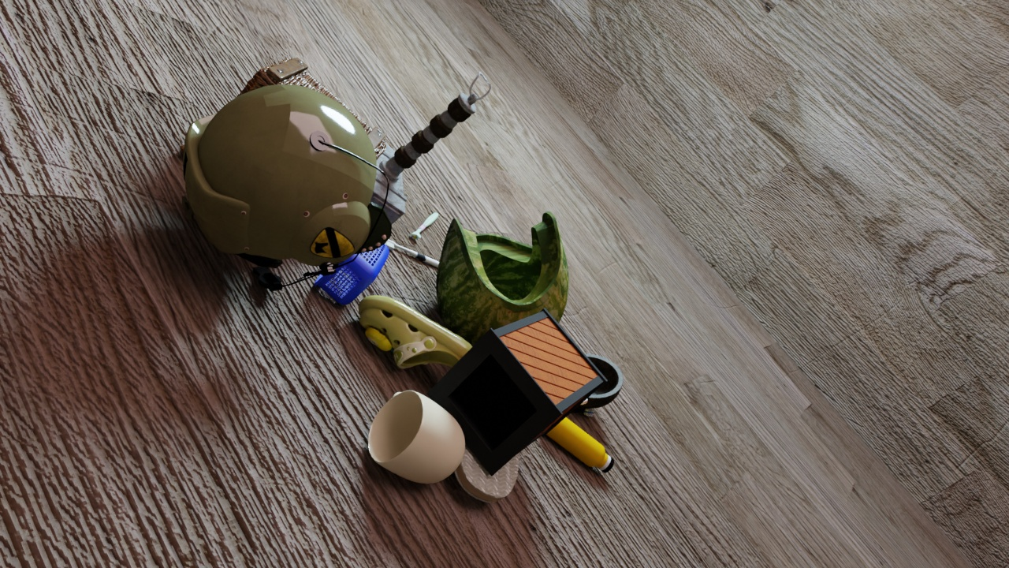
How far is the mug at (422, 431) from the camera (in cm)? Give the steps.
Edge pixels: (376, 414), (459, 465)
Physical size: about 12.3 cm
Size in pixels = sqrt((459 - 376)^2 + (465 - 414)^2) = 97 px
Focal length: about 720 px
Depth = focal length * physical size / size in pixels = 720 * 12.3 / 97 = 91.3 cm
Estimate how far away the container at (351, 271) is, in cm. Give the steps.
Edge pixels: (323, 291), (388, 247)
Physical size: about 11.9 cm
Size in pixels = sqrt((388 - 323)^2 + (291 - 247)^2) = 78 px
Depth = focal length * physical size / size in pixels = 720 * 11.9 / 78 = 109.8 cm
